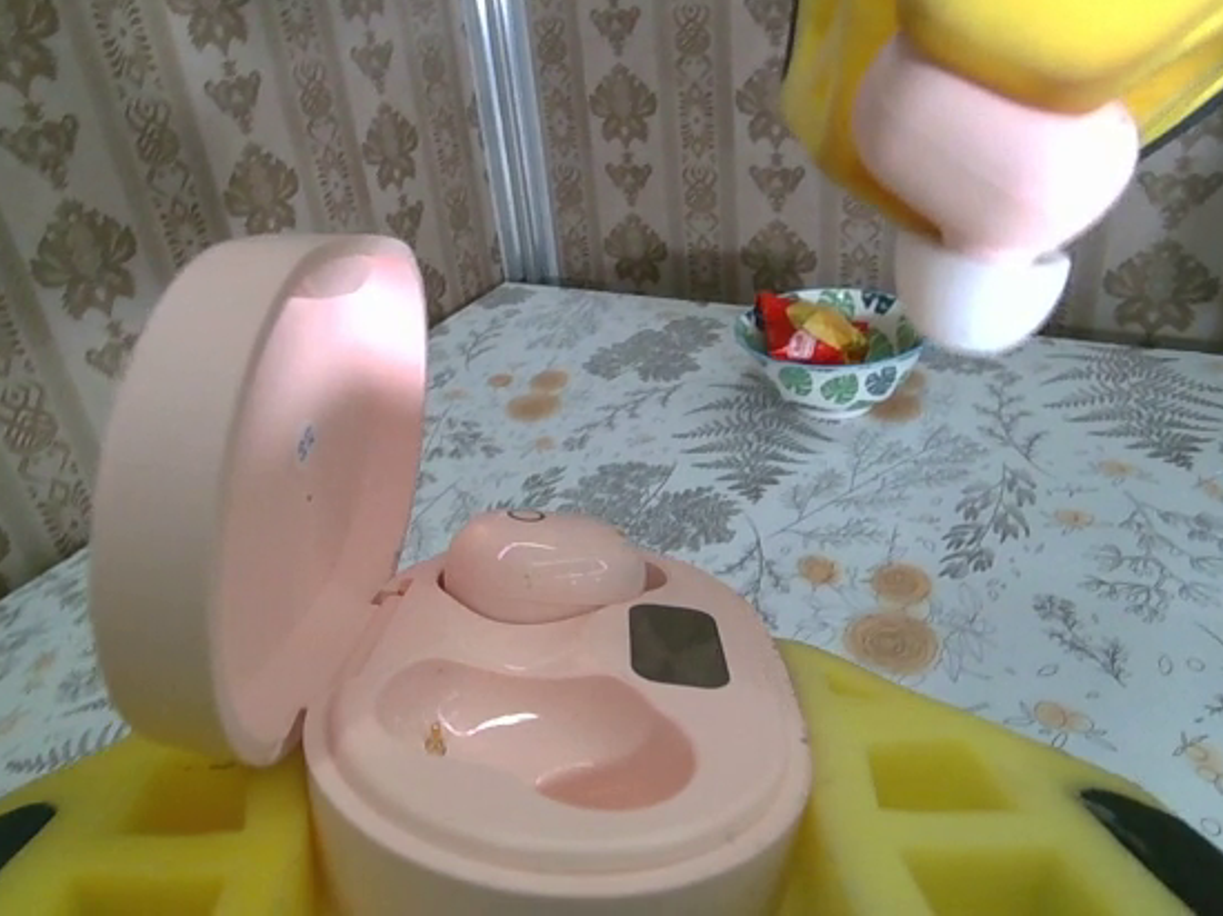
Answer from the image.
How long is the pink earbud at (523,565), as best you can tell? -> 2.0 centimeters
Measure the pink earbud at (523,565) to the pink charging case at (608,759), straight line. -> 2.3 centimeters
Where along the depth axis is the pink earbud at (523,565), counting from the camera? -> 8.4 centimeters
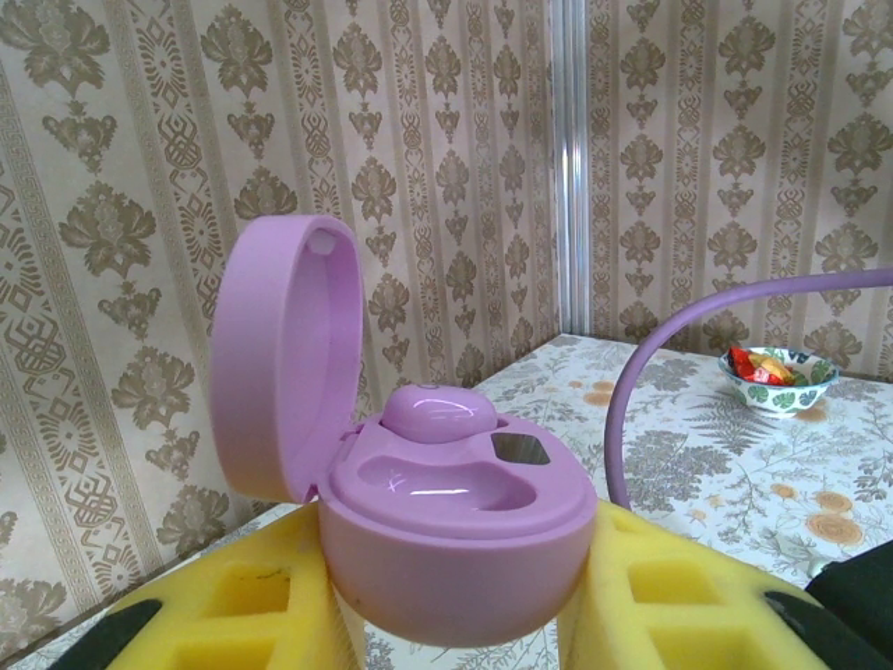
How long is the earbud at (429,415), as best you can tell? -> 2.0 centimeters
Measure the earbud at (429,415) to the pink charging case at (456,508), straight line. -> 2.8 centimeters
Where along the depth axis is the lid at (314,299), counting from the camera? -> 9.4 centimeters
